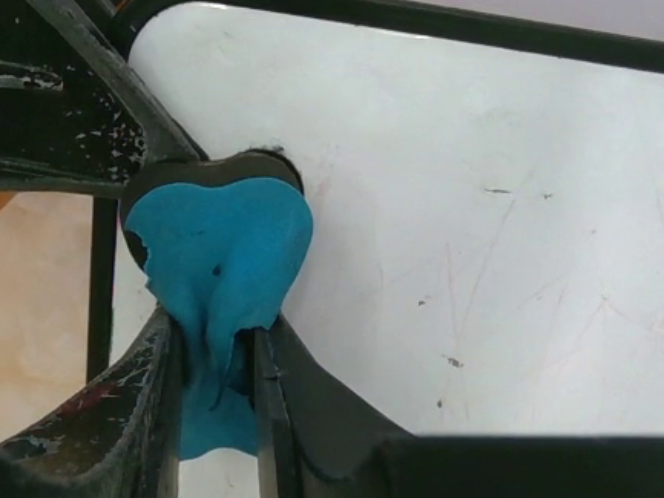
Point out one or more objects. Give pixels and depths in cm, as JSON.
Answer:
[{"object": "blue eraser", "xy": [215, 233], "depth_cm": 11.7}]

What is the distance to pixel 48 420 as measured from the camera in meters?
0.082

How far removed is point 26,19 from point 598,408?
0.148 m

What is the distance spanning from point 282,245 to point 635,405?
9.8 centimetres

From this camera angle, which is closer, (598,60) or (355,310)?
(598,60)

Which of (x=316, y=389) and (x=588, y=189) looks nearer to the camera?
(x=316, y=389)

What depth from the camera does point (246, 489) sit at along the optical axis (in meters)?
0.186

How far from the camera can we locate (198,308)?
122mm

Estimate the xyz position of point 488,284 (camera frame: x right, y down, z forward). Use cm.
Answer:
(3.4, 0.8, 15.5)

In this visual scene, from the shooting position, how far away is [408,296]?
15.7cm

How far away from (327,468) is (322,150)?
0.085m

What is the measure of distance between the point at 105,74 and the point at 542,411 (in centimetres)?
12.5

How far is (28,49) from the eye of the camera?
10.4 cm

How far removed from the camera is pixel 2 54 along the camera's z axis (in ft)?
0.338

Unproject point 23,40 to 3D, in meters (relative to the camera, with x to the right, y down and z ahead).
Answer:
(-0.051, -0.035, 0.103)

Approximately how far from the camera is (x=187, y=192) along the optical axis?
11.5 centimetres

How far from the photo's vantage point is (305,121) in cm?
13.5

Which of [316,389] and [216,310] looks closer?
[316,389]
